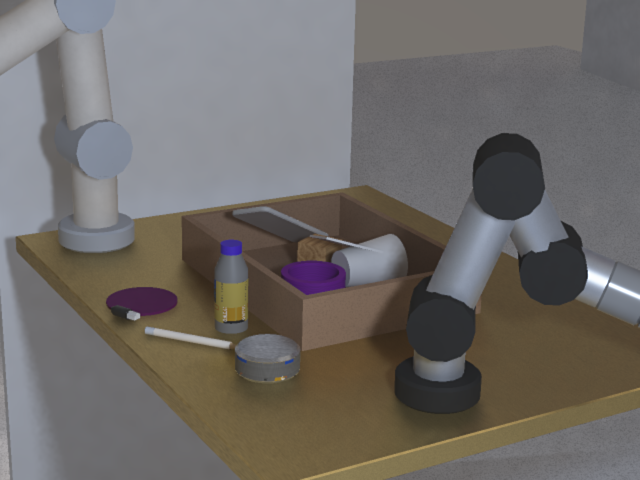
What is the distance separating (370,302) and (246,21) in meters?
0.781

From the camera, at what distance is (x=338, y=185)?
249.9 cm

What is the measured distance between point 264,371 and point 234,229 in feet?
1.613

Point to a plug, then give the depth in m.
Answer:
(124,313), 1.763 m

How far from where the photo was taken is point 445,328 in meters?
1.483

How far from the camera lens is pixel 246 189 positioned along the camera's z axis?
2394 millimetres

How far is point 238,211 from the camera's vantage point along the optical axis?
1925 millimetres

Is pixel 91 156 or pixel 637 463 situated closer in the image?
pixel 91 156

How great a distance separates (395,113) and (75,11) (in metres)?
4.186

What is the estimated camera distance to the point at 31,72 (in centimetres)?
211.2

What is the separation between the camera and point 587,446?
288.2 centimetres

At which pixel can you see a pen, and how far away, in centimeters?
(189, 338), 169.4 centimeters

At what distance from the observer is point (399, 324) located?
5.748ft

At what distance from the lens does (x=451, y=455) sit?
146.1 cm

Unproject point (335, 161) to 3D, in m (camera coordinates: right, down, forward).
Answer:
(0.031, -0.157, 2.478)

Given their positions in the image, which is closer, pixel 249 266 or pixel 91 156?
pixel 249 266

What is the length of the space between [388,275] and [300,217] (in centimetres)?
27.1

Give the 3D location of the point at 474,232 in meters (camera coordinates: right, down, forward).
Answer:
(0.181, -0.009, 1.455)

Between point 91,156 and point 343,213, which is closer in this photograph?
point 91,156
